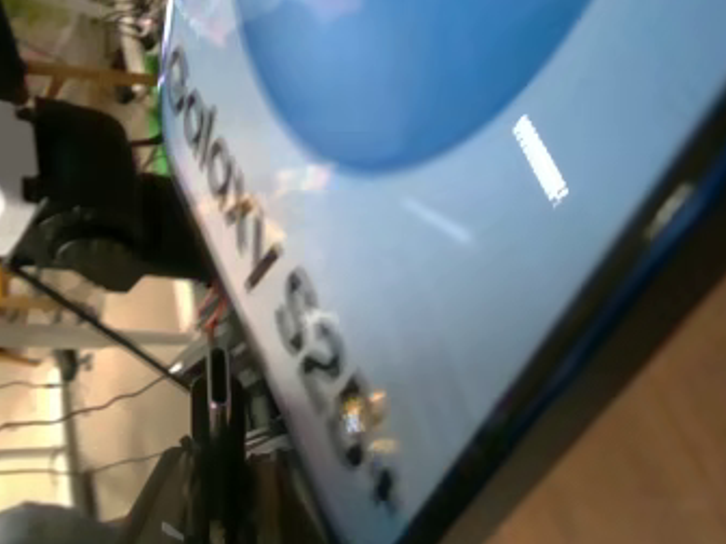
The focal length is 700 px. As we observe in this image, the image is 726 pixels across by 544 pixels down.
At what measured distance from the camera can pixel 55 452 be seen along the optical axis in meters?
2.234

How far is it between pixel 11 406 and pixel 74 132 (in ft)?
8.353

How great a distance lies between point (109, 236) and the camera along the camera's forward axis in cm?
35.1

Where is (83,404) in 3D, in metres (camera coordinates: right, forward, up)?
(-0.918, 2.209, -0.442)

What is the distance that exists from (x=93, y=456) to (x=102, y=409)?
153 mm

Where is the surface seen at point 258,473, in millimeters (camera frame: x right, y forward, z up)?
(-12, 83, -24)

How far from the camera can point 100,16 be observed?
2409 mm

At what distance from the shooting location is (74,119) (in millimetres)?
345

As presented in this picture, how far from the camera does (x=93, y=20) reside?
2.427m

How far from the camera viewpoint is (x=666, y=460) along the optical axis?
0.937 feet

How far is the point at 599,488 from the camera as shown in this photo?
301mm

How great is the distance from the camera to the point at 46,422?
2.333 metres

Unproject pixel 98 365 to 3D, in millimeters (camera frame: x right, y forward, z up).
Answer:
(-847, 2157, -305)

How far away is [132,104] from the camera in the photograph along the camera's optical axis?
2.197 meters

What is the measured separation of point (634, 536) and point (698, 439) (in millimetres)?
45
